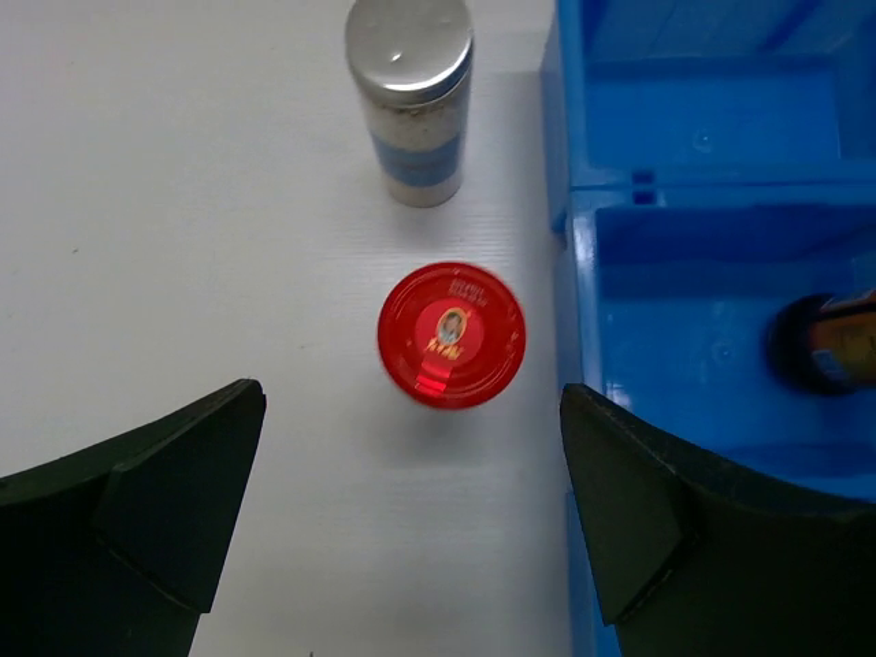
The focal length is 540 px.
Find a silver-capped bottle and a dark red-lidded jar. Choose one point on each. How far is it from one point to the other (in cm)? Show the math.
Silver-capped bottle: pixel (408, 47), depth ≈ 23.5 cm
Dark red-lidded jar: pixel (452, 329), depth ≈ 23.4 cm
Gap across the image ≈ 12.6 cm
Depth gap = 23.5 − 23.4 = 0.1 cm
Total distance = √(gap across the image² + depth gap²) = √(12.6² + 0.1²) = 12.6 cm
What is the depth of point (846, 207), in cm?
26.3
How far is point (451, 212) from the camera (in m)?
0.380
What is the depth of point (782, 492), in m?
0.074
